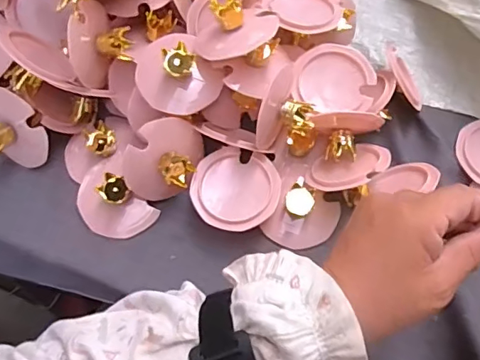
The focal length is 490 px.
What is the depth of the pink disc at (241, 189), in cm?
43.1
